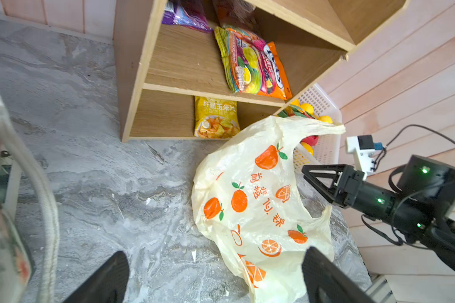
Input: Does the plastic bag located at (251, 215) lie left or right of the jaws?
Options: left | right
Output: right
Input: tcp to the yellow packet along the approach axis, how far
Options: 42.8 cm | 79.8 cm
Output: 42.8 cm
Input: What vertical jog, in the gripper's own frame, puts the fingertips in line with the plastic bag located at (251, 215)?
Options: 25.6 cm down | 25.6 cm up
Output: 25.6 cm down
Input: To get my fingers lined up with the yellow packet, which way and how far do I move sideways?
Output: 0.8 cm right
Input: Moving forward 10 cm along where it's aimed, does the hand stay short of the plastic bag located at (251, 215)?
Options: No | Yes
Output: Yes
